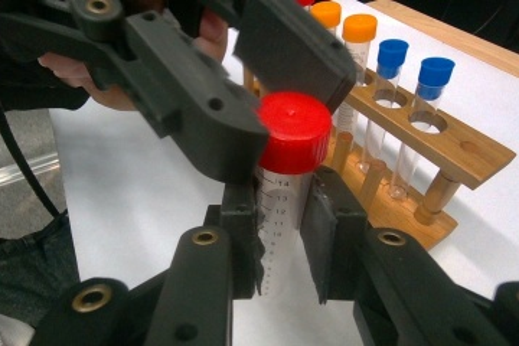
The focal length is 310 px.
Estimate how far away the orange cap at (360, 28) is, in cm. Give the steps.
True size ≈ 1.9 cm
Endpoints: (343, 28), (375, 28)
Size in the image = 375 - 343 = 32 px
Distance = focal length * true size / size in the image = 310 * 1.9 / 32 = 18.4 cm
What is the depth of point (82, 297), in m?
0.06
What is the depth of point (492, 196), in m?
0.26
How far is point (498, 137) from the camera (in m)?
0.30
